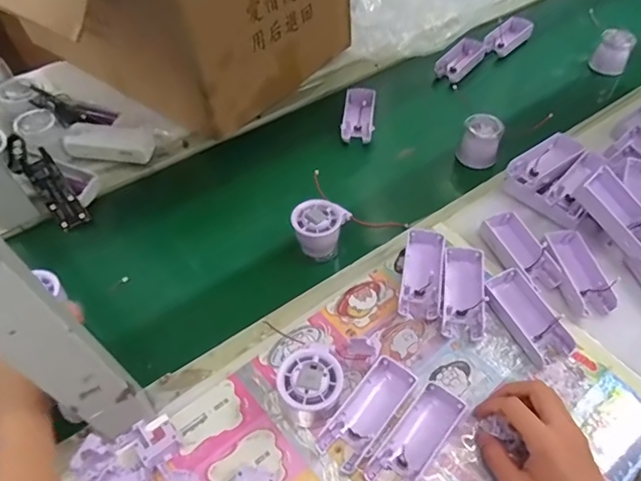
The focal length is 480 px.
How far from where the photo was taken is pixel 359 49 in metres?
0.842

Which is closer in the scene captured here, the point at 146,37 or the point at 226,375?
the point at 226,375

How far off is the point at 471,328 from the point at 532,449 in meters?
0.143

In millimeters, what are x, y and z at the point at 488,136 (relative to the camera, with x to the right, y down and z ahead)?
(232, -142, 656)

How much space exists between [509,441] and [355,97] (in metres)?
0.544

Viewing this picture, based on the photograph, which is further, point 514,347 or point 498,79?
point 498,79

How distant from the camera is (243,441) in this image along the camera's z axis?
0.428m

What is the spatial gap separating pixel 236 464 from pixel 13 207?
0.429 meters

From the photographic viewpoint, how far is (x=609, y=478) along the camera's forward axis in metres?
0.404

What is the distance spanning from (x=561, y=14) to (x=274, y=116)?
2.340 ft

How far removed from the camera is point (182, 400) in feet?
1.519

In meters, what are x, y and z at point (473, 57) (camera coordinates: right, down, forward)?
(0.258, -0.304, 0.812)

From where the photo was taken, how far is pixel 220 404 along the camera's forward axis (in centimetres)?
45.5

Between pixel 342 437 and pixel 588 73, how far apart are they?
0.765m

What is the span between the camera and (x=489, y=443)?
412 mm

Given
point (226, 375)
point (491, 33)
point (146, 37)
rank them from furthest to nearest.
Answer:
point (491, 33) → point (146, 37) → point (226, 375)

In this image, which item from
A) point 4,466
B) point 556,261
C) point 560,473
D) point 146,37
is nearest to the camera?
point 4,466

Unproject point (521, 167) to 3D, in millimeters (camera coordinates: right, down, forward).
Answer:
(254, -90, 594)

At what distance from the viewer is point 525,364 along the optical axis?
0.470 m

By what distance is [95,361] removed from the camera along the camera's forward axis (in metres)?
0.360

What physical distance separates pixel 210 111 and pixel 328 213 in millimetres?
232

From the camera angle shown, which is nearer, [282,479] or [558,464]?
[558,464]

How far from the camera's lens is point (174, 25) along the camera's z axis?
58.8 centimetres
